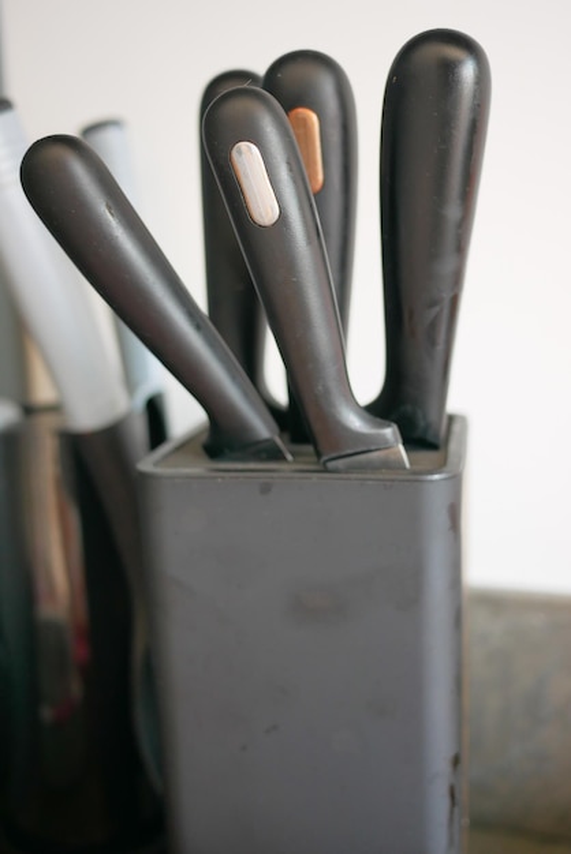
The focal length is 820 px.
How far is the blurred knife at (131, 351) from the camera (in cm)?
39.8
